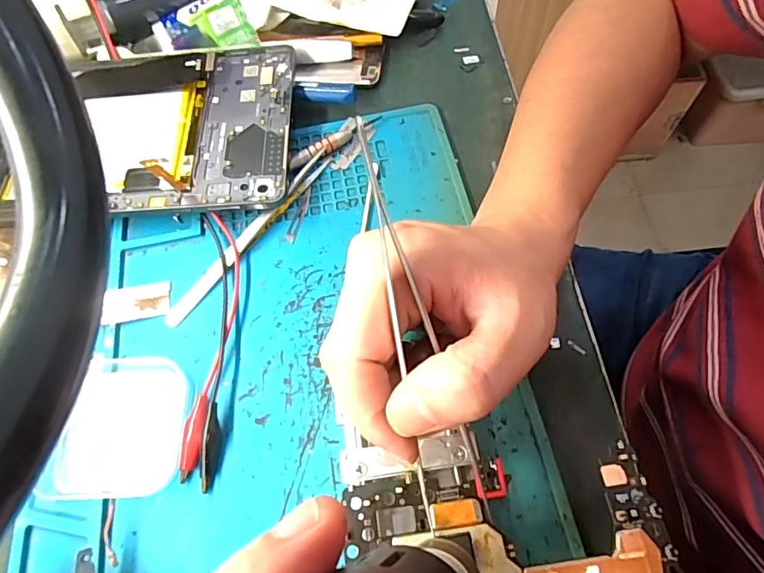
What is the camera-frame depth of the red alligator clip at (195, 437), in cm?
23.4
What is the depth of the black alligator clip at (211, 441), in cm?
23.2
